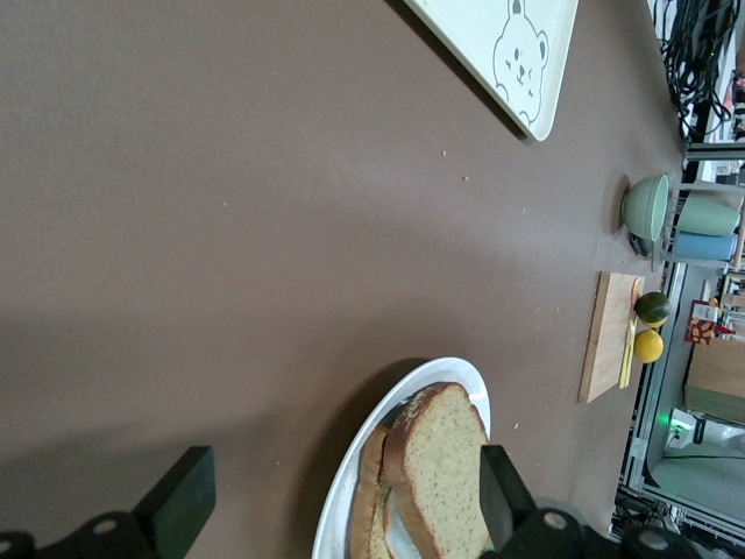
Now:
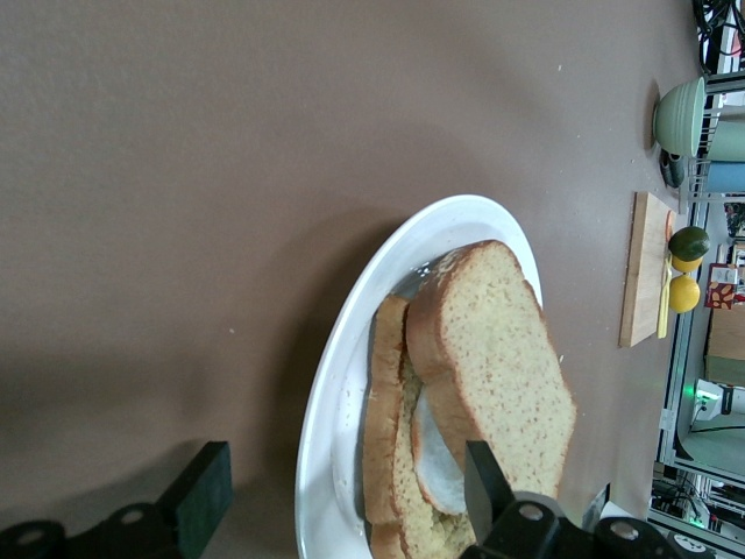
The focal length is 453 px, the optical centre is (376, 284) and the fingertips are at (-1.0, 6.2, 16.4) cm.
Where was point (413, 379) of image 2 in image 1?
[387, 481]
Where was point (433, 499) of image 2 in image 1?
[396, 556]
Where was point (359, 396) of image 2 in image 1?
[351, 488]
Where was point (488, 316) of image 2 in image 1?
[440, 439]
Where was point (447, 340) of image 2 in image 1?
[408, 467]
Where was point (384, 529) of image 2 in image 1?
out of view
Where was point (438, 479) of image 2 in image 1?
[400, 543]
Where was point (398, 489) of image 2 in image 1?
[373, 552]
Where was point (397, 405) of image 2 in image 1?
[375, 498]
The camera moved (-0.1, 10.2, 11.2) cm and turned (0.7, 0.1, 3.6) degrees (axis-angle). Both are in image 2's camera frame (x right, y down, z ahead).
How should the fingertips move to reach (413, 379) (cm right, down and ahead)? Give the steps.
Same point in image 1: (387, 481)
Lens distortion: small
With the camera's turn undone = (387, 481) rotated by (-0.7, -0.1, -3.6) degrees = (399, 487)
Disparity in y = 487 − 379 = 108 px
Pixels from centre = 487 − 284 = 203 px
Depth = (focal length × move down − pixels from centre × move ahead) ÷ disparity = (453 × 10.2 − 203 × 11.2) ÷ 108 = (4620.6 − 2273.6) ÷ 108 = 2347 ÷ 108 = 21.7 cm
Right of the camera = (x − centre x) × depth ÷ focal length = (413 − 376) × 21.7 ÷ 453 = 1.8 cm
Down from the camera = (y − centre y) × depth ÷ focal length = (379 − 284) × 21.7 ÷ 453 = 4.6 cm
From the fingertips = (right, down, depth) − fingertips = (1.8, 4.6, 21.7) − (-1.0, 6.2, 16.4) = (2.8, -1.6, 5.3) cm
Between the fingers? no
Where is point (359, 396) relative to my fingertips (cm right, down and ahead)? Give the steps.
Same point in image 1: (351, 488)
Lens distortion: small
With the camera's turn undone = (351, 488) rotated by (-0.7, -0.1, -3.6) degrees = (363, 496)
Disparity in y = 496 − 396 = 100 px
Pixels from centre = 496 − 284 = 212 px
Depth = (focal length × move down − pixels from centre × move ahead) ÷ disparity = (453 × 10.2 − 212 × 11.2) ÷ 100 = (4620.6 − 2374.4) ÷ 100 = 2246.2 ÷ 100 = 22.5 cm
Right of the camera = (x − centre x) × depth ÷ focal length = (359 − 376) × 22.5 ÷ 453 = -0.8 cm
Down from the camera = (y − centre y) × depth ÷ focal length = (396 − 284) × 22.5 ÷ 453 = 5.6 cm
From the fingertips = (right, down, depth) − fingertips = (-0.8, 5.6, 22.5) − (-1.0, 6.2, 16.4) = (0.2, -0.6, 6.1) cm
Between the fingers? no
